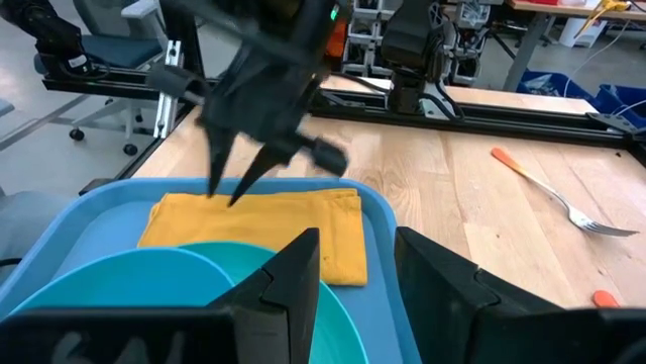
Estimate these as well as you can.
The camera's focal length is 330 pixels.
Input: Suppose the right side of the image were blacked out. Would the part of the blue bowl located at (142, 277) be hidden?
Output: No.
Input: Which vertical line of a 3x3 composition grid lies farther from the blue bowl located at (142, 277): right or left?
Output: Right.
